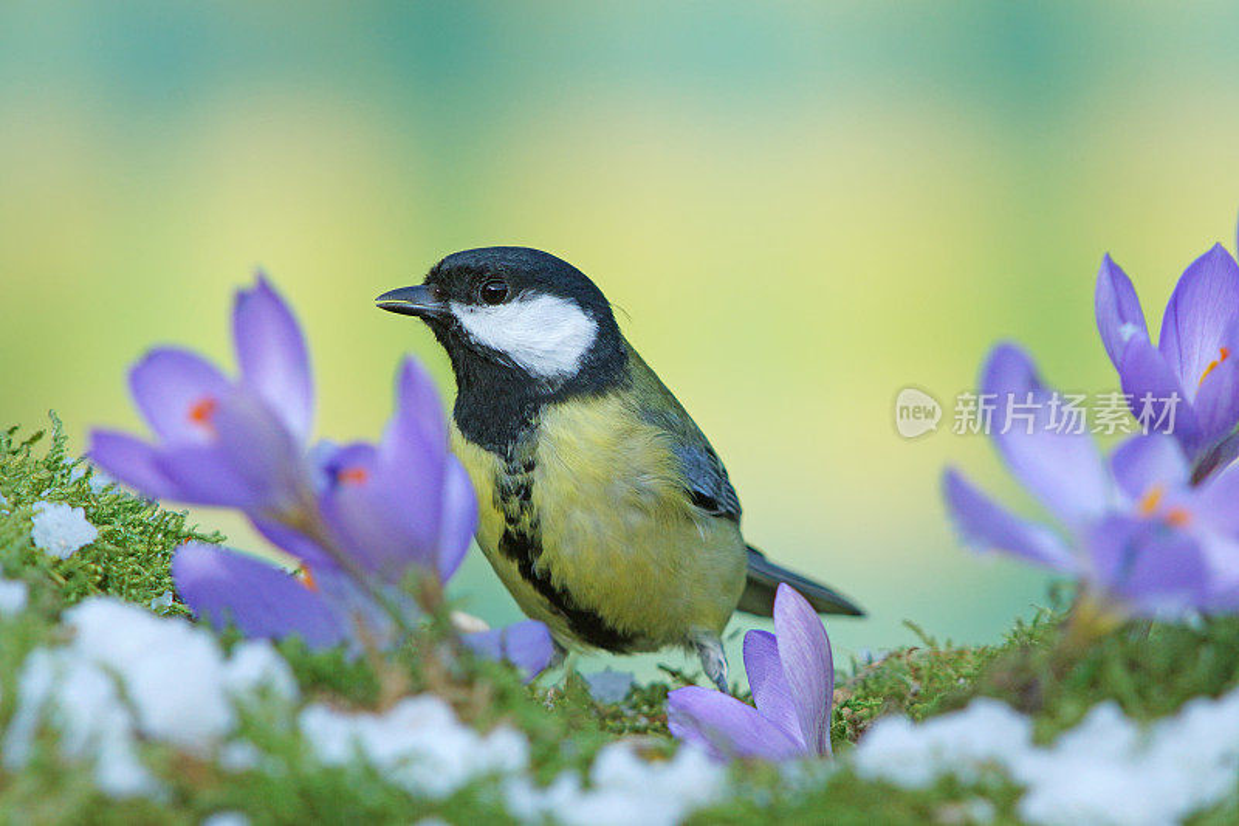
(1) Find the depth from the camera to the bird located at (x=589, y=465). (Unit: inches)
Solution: ~11.0 in
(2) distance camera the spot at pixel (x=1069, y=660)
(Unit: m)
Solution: ~0.171 m
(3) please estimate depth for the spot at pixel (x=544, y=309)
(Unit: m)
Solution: ~0.293 m
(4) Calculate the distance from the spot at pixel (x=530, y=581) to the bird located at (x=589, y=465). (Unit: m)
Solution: ~0.019 m
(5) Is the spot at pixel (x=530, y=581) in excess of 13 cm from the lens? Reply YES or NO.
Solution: YES
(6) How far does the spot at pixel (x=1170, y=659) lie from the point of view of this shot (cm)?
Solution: ~17.2 cm
